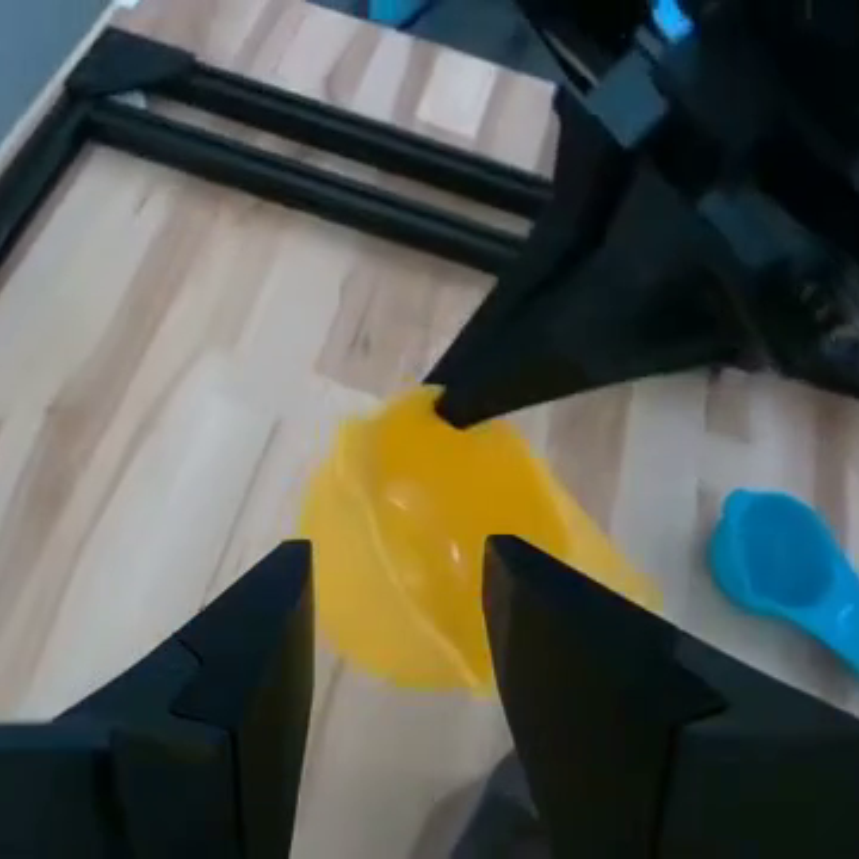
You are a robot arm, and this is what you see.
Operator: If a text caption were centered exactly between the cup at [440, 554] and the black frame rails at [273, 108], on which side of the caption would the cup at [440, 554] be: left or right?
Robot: right
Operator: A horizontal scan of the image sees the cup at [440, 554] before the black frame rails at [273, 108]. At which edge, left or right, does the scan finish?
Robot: left
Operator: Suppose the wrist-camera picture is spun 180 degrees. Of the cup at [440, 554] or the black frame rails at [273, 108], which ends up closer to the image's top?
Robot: the cup
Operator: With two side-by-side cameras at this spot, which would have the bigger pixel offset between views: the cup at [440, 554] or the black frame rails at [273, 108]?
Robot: the cup
